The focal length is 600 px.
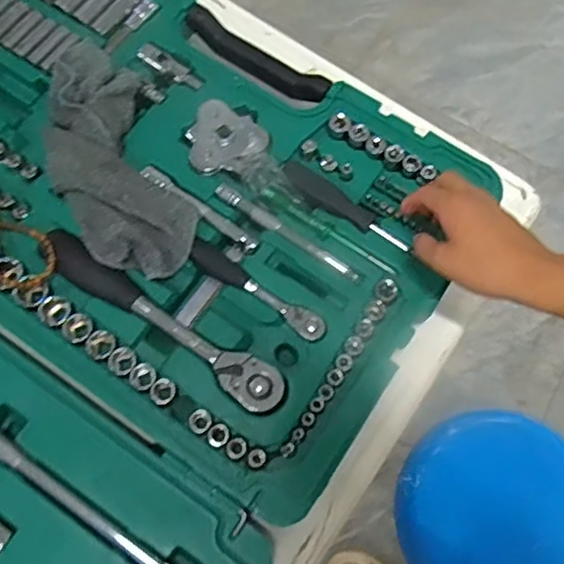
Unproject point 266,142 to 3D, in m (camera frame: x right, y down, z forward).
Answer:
(-0.014, -0.131, 0.563)

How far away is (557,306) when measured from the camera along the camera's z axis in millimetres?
393

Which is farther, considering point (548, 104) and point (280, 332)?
point (548, 104)

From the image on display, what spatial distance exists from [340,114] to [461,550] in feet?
1.993

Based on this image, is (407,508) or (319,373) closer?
(319,373)

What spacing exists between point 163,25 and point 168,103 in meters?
0.088

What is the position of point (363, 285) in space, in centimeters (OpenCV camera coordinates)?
(7.1, 0.3, 52.6)

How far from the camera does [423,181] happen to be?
0.559 meters

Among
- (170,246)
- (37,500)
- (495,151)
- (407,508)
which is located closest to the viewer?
(37,500)

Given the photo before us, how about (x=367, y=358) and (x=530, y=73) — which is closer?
(x=367, y=358)

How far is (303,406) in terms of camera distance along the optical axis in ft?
1.606

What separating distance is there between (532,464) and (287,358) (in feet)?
1.685

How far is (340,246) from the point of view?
21.14 inches

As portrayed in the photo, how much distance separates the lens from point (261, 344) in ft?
1.678

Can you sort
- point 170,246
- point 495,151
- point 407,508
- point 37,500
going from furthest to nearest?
1. point 495,151
2. point 407,508
3. point 170,246
4. point 37,500

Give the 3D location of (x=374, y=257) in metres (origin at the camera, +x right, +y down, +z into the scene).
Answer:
(0.083, -0.022, 0.534)

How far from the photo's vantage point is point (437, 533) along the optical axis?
82.0 centimetres

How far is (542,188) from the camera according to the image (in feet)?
4.934

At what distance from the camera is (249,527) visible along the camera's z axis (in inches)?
17.95

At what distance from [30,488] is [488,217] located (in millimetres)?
404

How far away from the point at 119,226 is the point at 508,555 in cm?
68.1

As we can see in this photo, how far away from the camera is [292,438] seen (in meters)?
0.486

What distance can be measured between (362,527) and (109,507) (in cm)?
82.2
